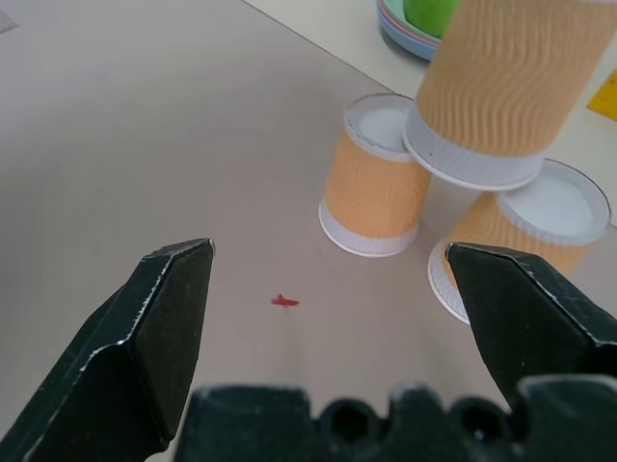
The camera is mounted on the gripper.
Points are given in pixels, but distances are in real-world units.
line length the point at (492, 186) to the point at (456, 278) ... 0.10 m.
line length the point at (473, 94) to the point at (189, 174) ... 0.22 m.
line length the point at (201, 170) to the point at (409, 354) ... 0.20 m.
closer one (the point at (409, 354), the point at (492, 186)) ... The point at (492, 186).
